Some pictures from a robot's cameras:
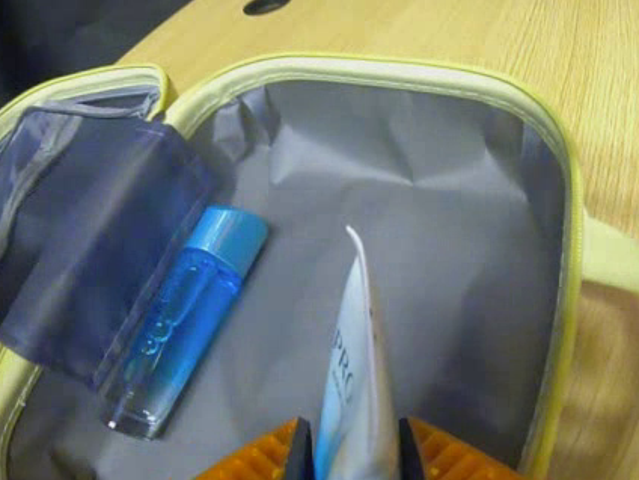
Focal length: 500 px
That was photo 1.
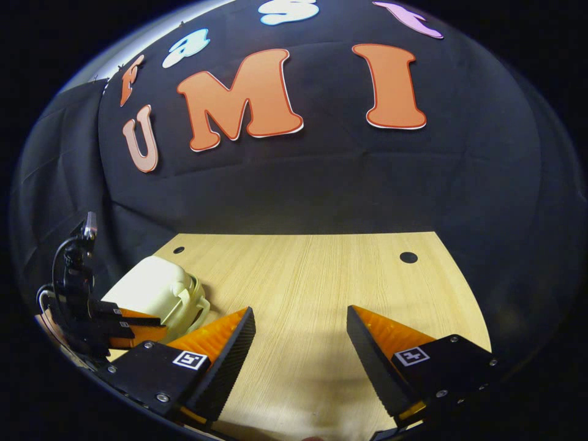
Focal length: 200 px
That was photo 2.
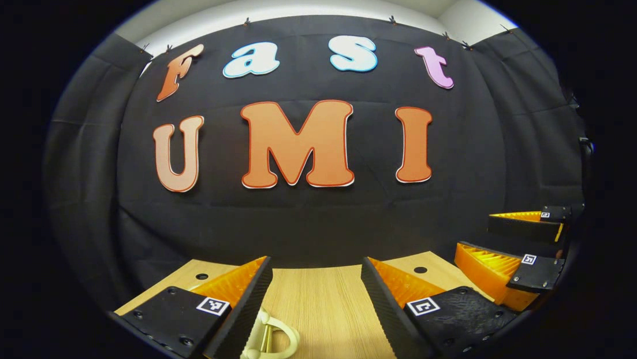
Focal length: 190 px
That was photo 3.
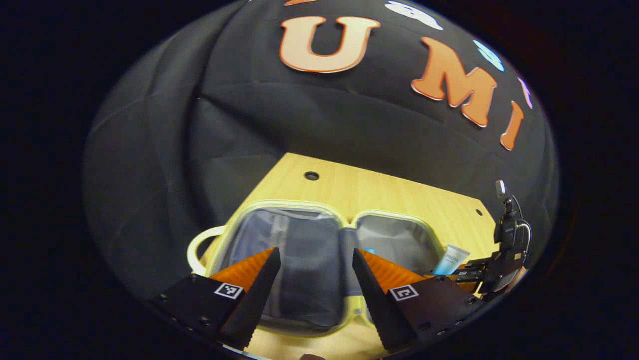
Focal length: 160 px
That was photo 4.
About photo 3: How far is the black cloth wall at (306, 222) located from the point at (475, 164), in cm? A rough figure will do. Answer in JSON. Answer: {"result_cm": 87}
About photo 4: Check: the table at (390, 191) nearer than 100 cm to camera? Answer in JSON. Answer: {"result": true}
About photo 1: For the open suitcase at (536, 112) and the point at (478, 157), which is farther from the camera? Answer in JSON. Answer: {"result": "point at (478, 157)"}
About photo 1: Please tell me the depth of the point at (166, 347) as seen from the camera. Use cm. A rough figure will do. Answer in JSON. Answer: {"result_cm": 24}
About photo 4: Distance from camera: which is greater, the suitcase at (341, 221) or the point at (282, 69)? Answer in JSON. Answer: {"result": "point at (282, 69)"}
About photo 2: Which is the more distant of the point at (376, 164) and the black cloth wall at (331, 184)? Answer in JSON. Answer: {"result": "black cloth wall at (331, 184)"}
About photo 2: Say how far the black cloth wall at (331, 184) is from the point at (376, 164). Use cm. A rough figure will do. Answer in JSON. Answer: {"result_cm": 15}
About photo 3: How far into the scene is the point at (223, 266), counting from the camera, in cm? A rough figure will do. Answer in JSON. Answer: {"result_cm": 71}
